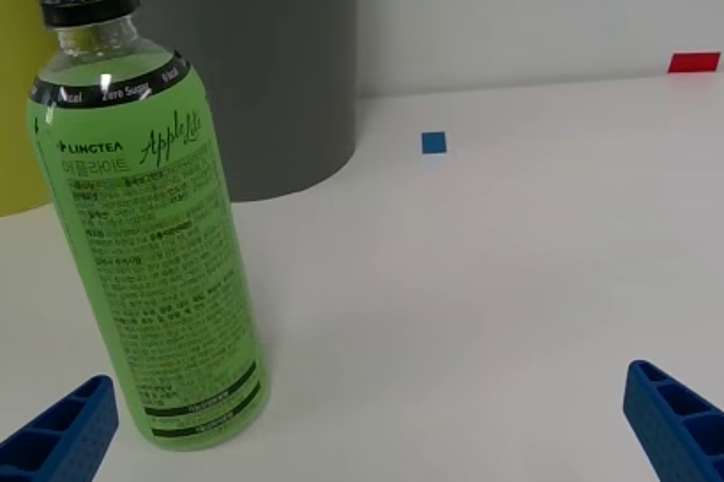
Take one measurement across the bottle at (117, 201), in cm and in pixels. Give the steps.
True span ≈ 6.0 cm
Opposite edges: (60, 218), (223, 172)
Apparent span = √((223 − 60)² + (218 − 172)²) = 169 px
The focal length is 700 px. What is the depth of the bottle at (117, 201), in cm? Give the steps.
Depth = focal length × true span / apparent span = 700 × 6.0 / 169 = 24.9 cm
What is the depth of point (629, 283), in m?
0.38
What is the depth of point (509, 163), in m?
0.51
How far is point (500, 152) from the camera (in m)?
0.53
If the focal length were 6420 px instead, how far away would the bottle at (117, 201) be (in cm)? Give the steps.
Depth = focal length × true span / apparent span = 6420 × 6.0 / 169 = 227.9 cm
